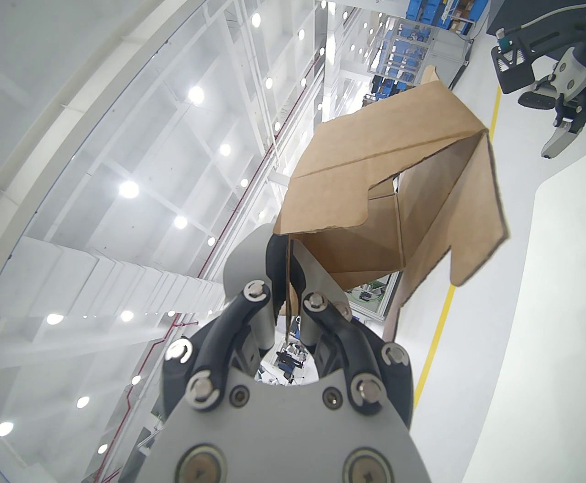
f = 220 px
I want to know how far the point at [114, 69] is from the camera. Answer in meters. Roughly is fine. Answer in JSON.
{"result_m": 3.79}

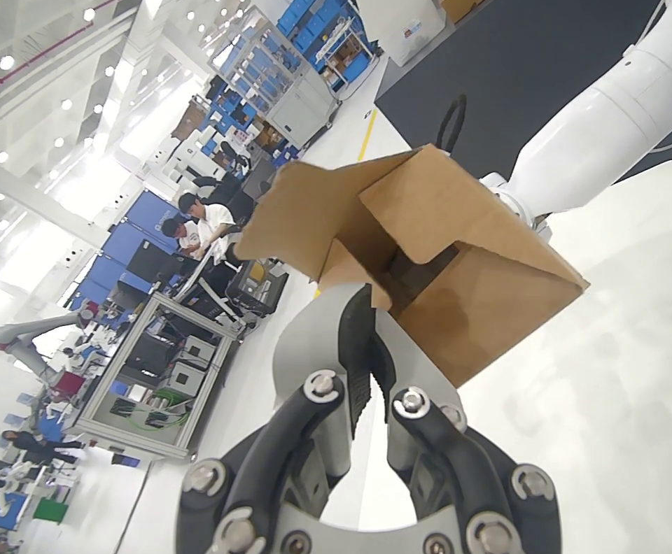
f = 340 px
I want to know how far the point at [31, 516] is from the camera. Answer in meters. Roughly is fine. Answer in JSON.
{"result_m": 5.42}

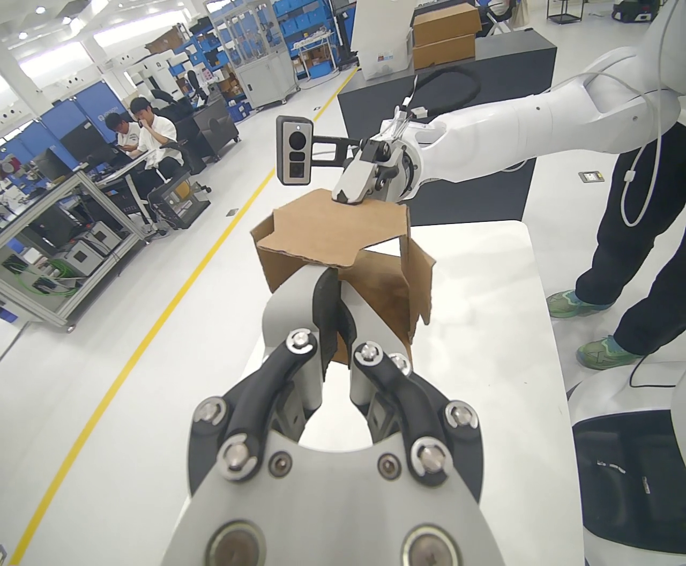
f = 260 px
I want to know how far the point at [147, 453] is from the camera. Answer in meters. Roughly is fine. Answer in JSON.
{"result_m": 1.26}

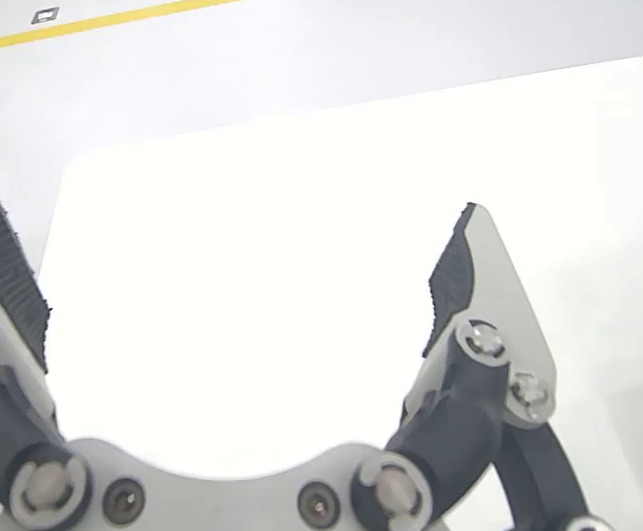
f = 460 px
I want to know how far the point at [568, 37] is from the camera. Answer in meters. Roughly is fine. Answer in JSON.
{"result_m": 1.52}

